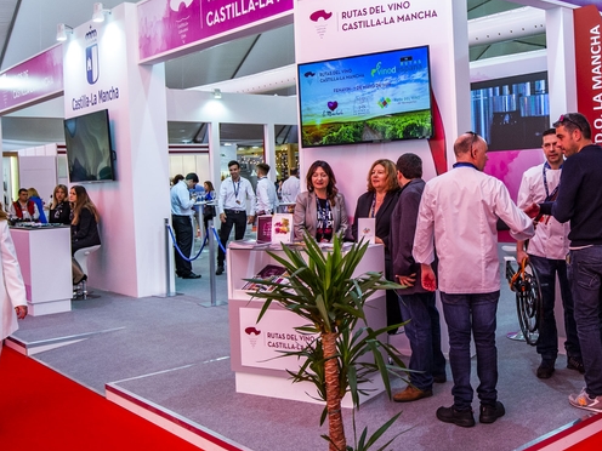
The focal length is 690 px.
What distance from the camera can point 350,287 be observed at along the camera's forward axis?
7.85 feet

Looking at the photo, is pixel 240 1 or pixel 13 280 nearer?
pixel 13 280

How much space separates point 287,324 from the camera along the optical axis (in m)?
3.79

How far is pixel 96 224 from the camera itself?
822 cm

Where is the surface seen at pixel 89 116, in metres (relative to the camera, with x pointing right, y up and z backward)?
(-2.37, 1.26, -8.27)

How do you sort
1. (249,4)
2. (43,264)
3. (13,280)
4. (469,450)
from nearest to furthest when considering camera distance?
(469,450), (13,280), (249,4), (43,264)

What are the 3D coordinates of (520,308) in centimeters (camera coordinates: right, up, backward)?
(153, -58, -467)

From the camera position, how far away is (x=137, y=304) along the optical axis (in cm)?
738

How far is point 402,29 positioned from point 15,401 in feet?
10.8

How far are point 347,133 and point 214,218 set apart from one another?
7676 mm

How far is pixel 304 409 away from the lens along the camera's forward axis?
12.3ft

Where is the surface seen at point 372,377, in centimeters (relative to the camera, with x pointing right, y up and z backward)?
(41, -84, -387)

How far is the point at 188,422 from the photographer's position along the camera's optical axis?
3.60 m

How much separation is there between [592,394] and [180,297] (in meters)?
5.15

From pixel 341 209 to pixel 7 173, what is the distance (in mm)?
16759

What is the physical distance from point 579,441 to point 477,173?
4.30 ft

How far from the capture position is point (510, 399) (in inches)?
141

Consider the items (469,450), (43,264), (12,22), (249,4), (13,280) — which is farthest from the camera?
(12,22)

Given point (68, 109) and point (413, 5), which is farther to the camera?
point (68, 109)

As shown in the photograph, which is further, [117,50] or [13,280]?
[117,50]

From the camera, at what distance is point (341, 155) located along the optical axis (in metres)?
4.84

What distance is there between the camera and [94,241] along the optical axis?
26.7 ft

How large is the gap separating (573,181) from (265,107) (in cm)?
896
